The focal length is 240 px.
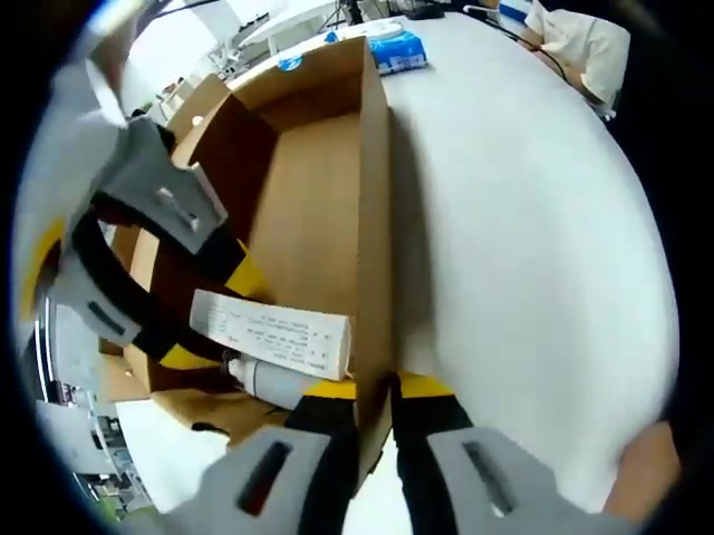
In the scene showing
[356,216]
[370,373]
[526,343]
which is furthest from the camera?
[356,216]

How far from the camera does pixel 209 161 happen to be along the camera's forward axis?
0.568 feet

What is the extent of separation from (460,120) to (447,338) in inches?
8.02

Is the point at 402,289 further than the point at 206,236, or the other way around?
the point at 402,289

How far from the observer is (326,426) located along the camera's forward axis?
6.7 cm

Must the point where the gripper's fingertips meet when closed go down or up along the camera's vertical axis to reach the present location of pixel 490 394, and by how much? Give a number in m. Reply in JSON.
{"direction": "down", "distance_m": 0.033}

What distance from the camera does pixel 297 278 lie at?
0.185 meters

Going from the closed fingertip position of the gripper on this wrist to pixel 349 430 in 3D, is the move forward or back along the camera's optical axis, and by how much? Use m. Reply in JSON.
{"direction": "back", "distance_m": 0.059}

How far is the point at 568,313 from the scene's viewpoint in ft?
0.415

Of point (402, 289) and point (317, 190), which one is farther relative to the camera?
point (317, 190)

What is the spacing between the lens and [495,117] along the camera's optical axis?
0.593ft

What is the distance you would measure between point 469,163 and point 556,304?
135 millimetres

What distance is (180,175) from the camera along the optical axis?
7.3cm

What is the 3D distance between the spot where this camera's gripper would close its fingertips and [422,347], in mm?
46

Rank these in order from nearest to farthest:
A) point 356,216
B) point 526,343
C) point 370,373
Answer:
1. point 370,373
2. point 526,343
3. point 356,216

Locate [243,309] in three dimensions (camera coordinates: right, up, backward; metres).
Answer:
(-0.072, -0.021, -0.118)

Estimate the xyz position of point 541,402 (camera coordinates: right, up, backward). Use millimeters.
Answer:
(123, -95, -116)

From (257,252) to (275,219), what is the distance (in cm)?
3.6

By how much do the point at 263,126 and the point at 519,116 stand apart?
0.293m

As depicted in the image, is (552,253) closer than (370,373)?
No

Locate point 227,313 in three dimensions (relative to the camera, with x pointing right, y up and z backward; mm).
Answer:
(-86, -25, -121)

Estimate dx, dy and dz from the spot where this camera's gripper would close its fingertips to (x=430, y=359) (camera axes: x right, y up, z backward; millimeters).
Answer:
(43, -9, -22)

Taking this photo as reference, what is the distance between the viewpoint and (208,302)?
5.07 inches

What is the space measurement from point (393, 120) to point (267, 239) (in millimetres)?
174

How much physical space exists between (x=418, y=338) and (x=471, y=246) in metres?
0.075

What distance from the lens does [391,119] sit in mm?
208

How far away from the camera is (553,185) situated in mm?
151
